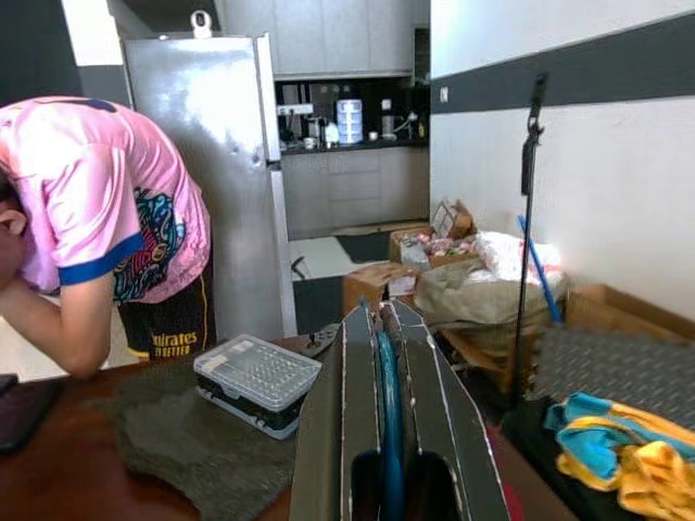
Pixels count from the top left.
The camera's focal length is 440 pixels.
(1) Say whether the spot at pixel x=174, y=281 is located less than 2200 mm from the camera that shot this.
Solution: Yes
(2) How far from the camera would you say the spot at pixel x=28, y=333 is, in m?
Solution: Approx. 0.626 m
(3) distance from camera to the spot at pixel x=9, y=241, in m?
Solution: Approx. 0.582 m
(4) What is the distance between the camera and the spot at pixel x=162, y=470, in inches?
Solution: Approx. 17.2 in
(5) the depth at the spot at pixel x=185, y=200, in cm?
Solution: Approx. 95.1 cm
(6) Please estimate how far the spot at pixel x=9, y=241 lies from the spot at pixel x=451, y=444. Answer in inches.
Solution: Approx. 27.6 in
